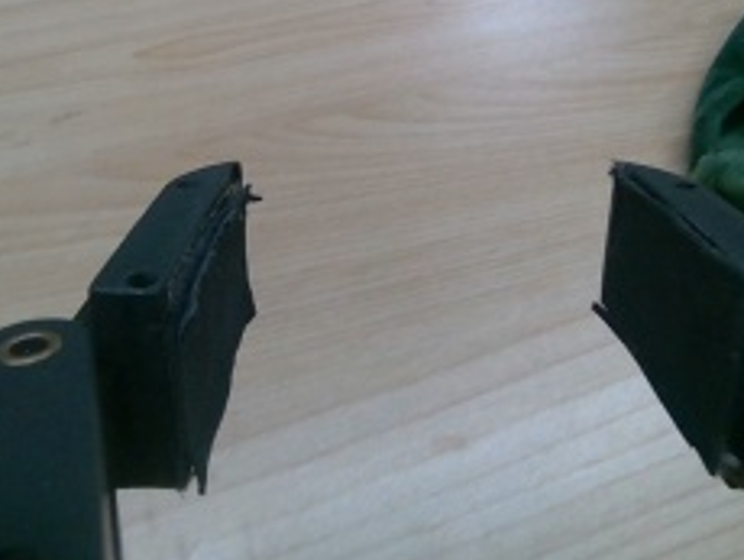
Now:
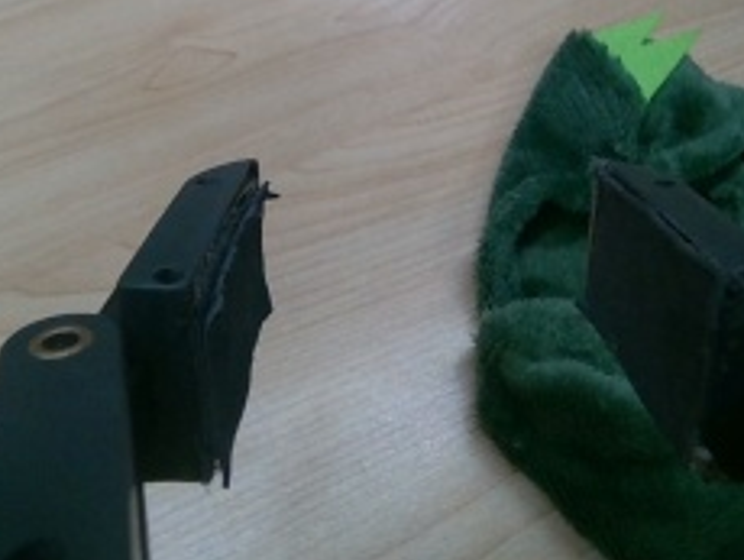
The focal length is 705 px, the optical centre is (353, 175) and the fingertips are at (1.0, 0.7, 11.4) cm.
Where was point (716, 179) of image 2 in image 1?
out of view
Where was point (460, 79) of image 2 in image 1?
[668, 27]
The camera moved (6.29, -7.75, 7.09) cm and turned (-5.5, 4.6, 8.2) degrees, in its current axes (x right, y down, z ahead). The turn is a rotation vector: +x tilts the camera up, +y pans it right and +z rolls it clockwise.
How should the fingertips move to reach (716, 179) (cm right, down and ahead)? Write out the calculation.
Same point in image 1: out of view, so can't triangulate
Depth by eye ≈ 19.8 cm
Right of the camera = (x - centre x) × depth / focal length = (716 - 353) × 19.8 / 705 = 10.2 cm
Down from the camera = (y - centre y) × depth / focal length = (179 - 175) × 19.8 / 705 = 0.1 cm
From the fingertips = (right, down, depth) - fingertips = (10.2, 0.1, 19.8) - (1.0, 0.7, 11.4) = (9.2, -0.6, 8.4) cm
Between the fingers? no
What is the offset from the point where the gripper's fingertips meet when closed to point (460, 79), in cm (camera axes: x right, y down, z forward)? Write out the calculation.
Same point in image 1: (668, 27)
Lens distortion: small
Without the rotation = (668, 27) rotated by (5.5, -4.6, -8.2) degrees = (581, -79)
Disparity in y = -79 - 79 = -158 px
Pixels from centre = -79 - 175 = -254 px
Depth = (focal length × move down - pixels from centre × move ahead) / disparity = (705 × (-7.75) - (-254) × 7.09) / (-158) = (-5463.75 - (-1800.86)) / (-158) = -3662.89 / (-158) = 23.2 cm
Right of the camera = (x - centre x) × depth / focal length = (460 - 353) × 23.2 / 705 = 3.5 cm
Down from the camera = (y - centre y) × depth / focal length = (79 - 175) × 23.2 / 705 = -3.2 cm
From the fingertips = (right, down, depth) - fingertips = (3.5, -3.2, 23.2) - (1.0, 0.7, 11.4) = (2.5, -3.9, 11.8) cm
Between the fingers? no
